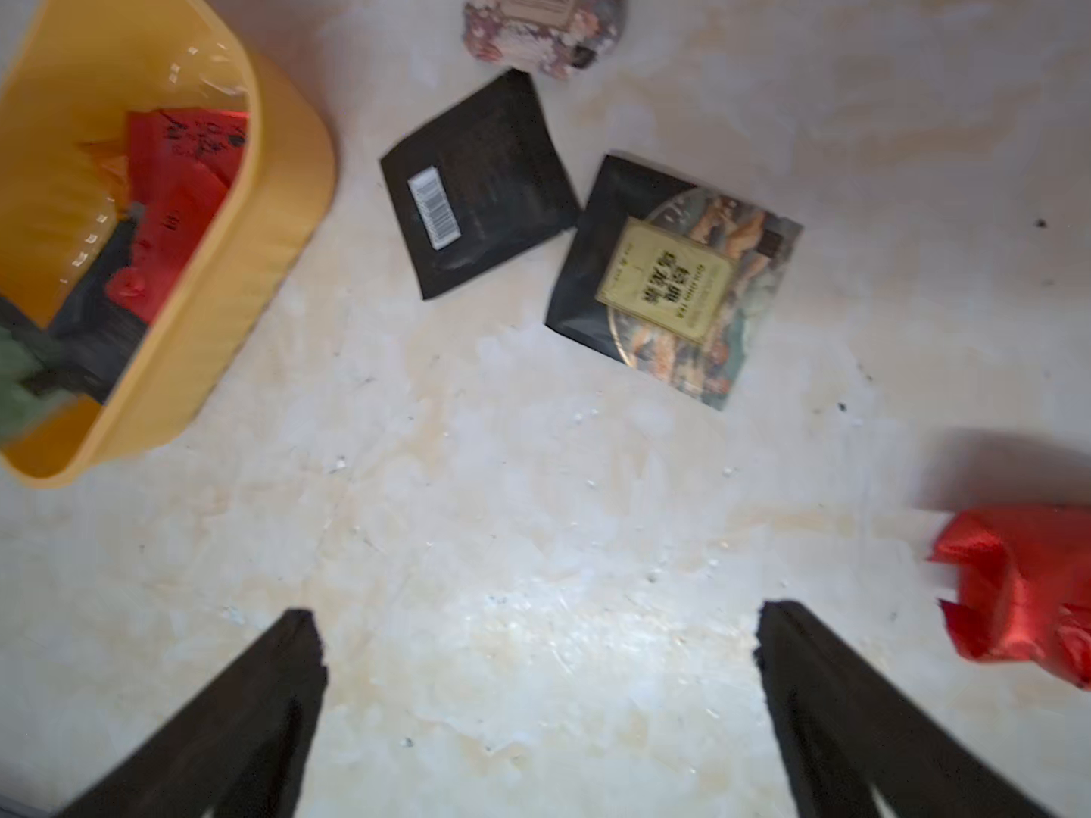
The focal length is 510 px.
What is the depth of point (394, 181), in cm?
27.2
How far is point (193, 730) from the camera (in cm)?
6.6
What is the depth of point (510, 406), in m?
0.254
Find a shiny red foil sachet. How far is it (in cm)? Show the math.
Location: (1055, 604)
Opposite edges: (1039, 664), (1079, 507)
Size in the image = sqrt((1079 - 1039)^2 + (664 - 507)^2) = 162 px
True size ≈ 4.9 cm
Distance from the camera = focal length * true size / size in the image = 510 * 4.9 / 162 = 15.4 cm
